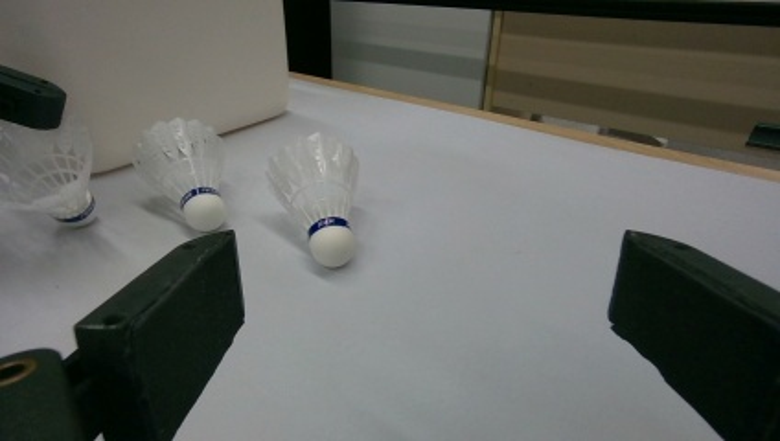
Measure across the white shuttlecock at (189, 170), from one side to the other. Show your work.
Physical size: about 5.6 cm
Edges: (165, 195), (220, 140)
Apparent size = sqrt((220 - 165)^2 + (195 - 140)^2) = 78 px
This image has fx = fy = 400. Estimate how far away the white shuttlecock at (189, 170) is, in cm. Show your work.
Depth = focal length * physical size / apparent size = 400 * 5.6 / 78 = 28.7 cm
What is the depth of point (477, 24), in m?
1.41
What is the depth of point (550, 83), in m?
1.38
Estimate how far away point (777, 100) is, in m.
1.06
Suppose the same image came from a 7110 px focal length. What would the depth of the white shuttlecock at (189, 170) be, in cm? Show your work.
Depth = focal length * physical size / apparent size = 7110 * 5.6 / 78 = 510.5 cm
